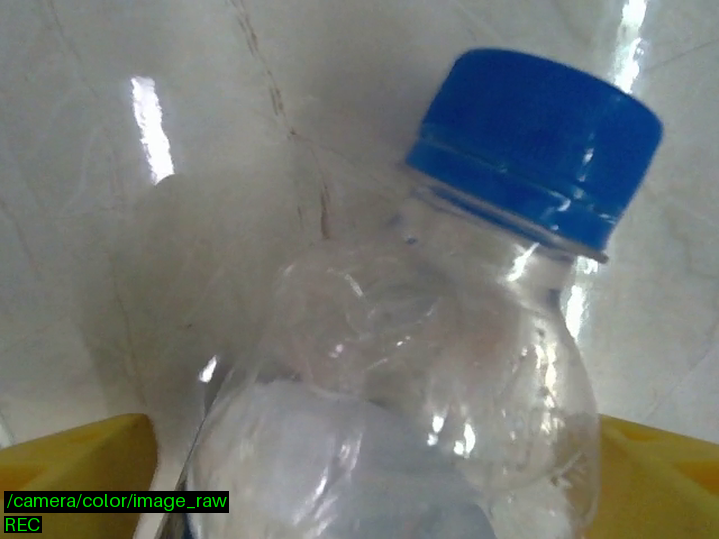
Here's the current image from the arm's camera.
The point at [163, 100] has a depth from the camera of eight centimetres.
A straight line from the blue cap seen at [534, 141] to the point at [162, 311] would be eight centimetres long.
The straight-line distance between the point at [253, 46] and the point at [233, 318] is five centimetres.
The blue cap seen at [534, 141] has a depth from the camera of seven centimetres.
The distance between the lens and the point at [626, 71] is eight centimetres.
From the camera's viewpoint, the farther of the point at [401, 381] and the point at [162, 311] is the point at [162, 311].
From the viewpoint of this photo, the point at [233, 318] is nine centimetres away.
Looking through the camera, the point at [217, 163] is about eight centimetres away.
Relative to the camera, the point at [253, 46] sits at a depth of seven centimetres.
